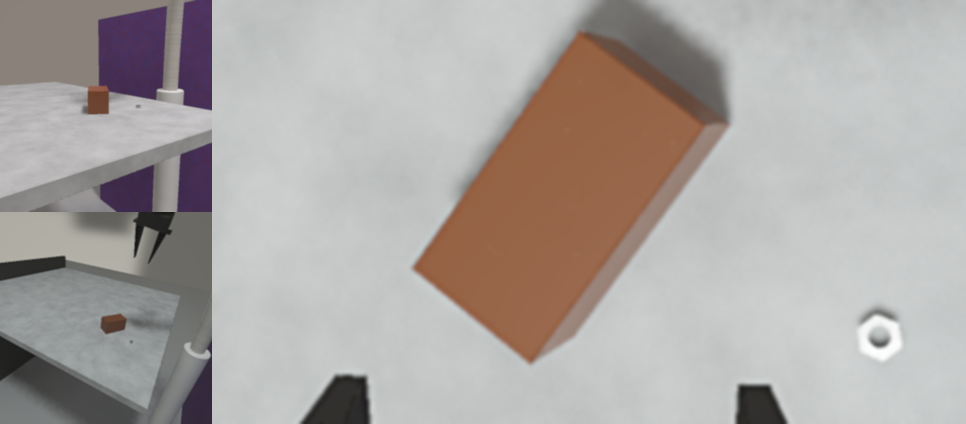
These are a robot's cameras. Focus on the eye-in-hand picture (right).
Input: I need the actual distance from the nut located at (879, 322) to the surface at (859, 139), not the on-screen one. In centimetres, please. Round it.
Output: About 6 cm, straight-line.
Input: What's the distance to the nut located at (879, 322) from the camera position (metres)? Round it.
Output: The nut located at (879, 322) sits about 0.44 m away.
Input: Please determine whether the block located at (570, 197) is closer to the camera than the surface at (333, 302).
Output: yes
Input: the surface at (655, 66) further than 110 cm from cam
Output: no
